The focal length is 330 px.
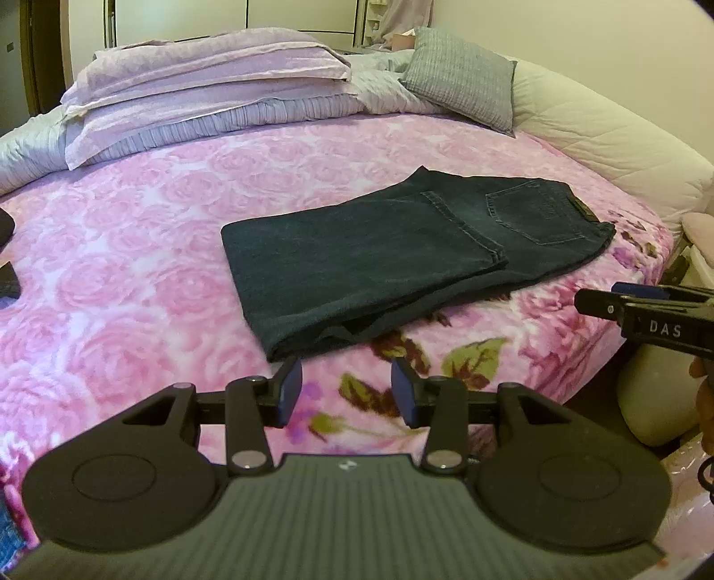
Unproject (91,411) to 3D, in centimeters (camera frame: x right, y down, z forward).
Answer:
(-21.3, 11.1, 19.8)

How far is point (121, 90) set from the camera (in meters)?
0.518

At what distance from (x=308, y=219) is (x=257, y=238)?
0.229 feet

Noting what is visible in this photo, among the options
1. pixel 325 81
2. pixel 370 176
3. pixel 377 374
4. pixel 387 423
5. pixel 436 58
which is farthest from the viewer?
pixel 436 58

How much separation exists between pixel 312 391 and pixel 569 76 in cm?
134.0

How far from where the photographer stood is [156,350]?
0.258 metres

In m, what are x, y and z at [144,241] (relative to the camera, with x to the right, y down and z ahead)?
(-0.271, -0.050, 0.384)

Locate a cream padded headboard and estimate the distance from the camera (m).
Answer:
(603,134), 0.728 m

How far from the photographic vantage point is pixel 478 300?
0.329 metres

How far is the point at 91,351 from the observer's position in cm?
24.3

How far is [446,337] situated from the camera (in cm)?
29.2

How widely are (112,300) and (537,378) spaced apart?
1.455 ft

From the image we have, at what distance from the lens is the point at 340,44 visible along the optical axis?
191.1 centimetres

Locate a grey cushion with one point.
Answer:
[464,76]

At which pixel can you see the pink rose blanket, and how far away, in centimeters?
(134, 250), 36.7 centimeters

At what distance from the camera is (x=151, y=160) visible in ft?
1.913

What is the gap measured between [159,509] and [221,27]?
2244mm

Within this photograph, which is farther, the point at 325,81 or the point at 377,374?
the point at 325,81

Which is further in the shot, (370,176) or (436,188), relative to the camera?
(370,176)

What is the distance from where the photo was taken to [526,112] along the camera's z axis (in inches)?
37.75
